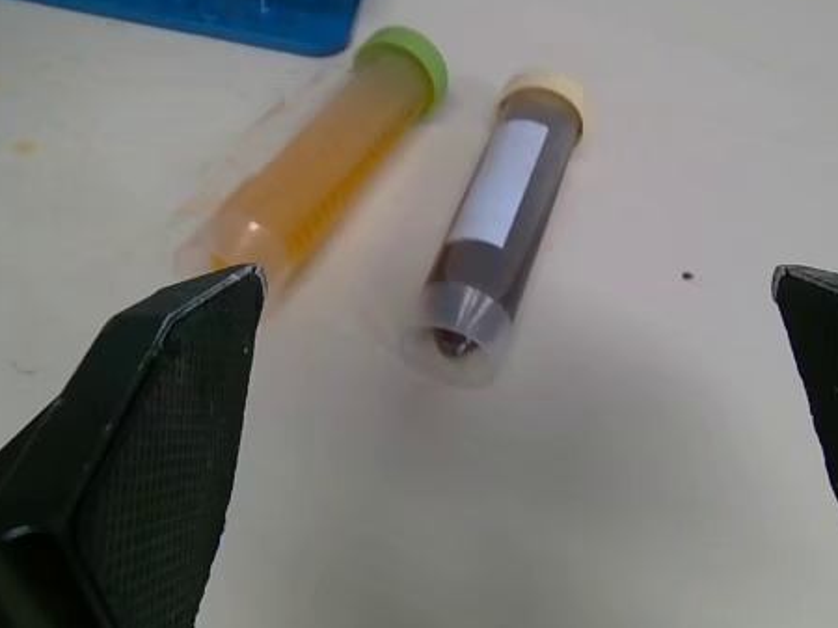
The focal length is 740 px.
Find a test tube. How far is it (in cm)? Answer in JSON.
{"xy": [470, 299], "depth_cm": 20.3}
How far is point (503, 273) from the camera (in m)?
0.211
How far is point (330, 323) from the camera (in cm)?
21.5
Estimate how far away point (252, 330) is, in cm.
9.7
